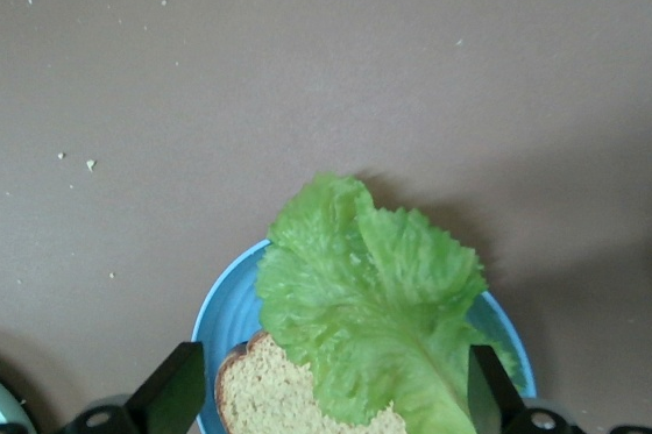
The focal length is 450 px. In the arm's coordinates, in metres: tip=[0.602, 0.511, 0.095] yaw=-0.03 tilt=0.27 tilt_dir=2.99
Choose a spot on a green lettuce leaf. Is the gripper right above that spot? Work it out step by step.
Green lettuce leaf: at (366, 289)
Going straight down, the gripper lands at: (377, 306)
Gap right in the image ≈ -0.005 m
Gap up in the image ≈ 0.009 m
Image right, in the arm's axes = (cos(yaw), sin(yaw)) = (cos(-0.03), sin(-0.03)) = (1.000, -0.030)
Image up, in the arm's axes = (-sin(yaw), cos(yaw)) = (0.030, 1.000)
Move = gap right × image right + gap up × image up = -0.005 × (1.000, -0.030) + 0.009 × (0.030, 1.000) = (-0.005, 0.009) m
Goal = tip + move = (0.602, 0.511) + (-0.005, 0.009) = (0.597, 0.520) m
Distance to move = √((-0.005)² + 0.009²) = 0.010 m
Lined up (within 0.02 m)? 0.010 < 0.02, so yes
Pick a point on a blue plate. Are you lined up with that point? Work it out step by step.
Blue plate: at (226, 324)
Going straight down, the gripper lands at: (377, 306)
Gap right in the image ≈ -0.097 m
Gap up in the image ≈ -0.025 m
Image right, in the arm's axes = (cos(yaw), sin(yaw)) = (cos(-0.03), sin(-0.03)) = (1.000, -0.030)
Image up, in the arm's axes = (-sin(yaw), cos(yaw)) = (0.030, 1.000)
Move = gap right × image right + gap up × image up = -0.097 × (1.000, -0.030) + (-0.025) × (0.030, 1.000) = (-0.098, -0.022) m
Goal = tip + move = (0.602, 0.511) + (-0.098, -0.022) = (0.504, 0.489) m
Distance to move = √((-0.098)² + (-0.022)²) = 0.100 m
Lined up (within 0.02 m)? 0.100 ≥ 0.02, so no
